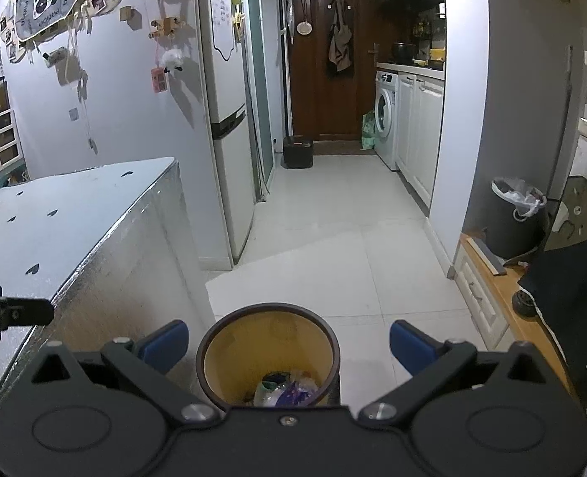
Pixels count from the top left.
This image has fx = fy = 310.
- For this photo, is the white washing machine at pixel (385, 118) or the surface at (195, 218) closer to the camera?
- It looks like the surface at (195, 218) is nearer.
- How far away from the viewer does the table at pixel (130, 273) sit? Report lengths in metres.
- Approximately 0.440 metres.
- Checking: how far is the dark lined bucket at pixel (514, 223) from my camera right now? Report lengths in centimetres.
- I'd say 95.1 centimetres.
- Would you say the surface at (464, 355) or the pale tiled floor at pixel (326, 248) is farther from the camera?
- That would be the pale tiled floor at pixel (326, 248).
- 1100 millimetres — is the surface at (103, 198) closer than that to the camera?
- Yes
